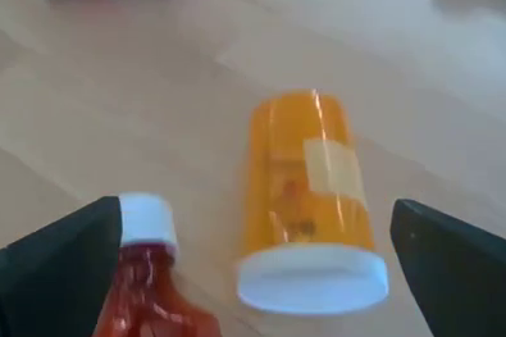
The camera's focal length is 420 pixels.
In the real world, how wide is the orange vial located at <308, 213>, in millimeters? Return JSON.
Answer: {"result_mm": 37}
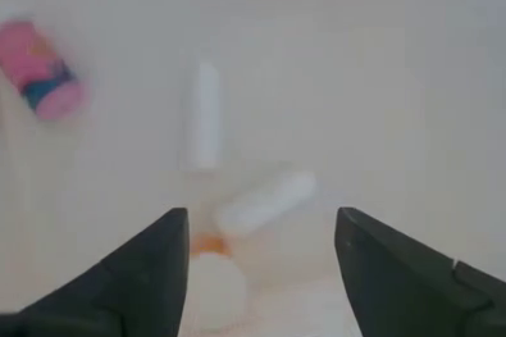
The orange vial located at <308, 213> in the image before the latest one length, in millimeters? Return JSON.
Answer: {"result_mm": 77}
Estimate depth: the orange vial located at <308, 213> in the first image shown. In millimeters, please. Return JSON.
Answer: {"result_mm": 122}
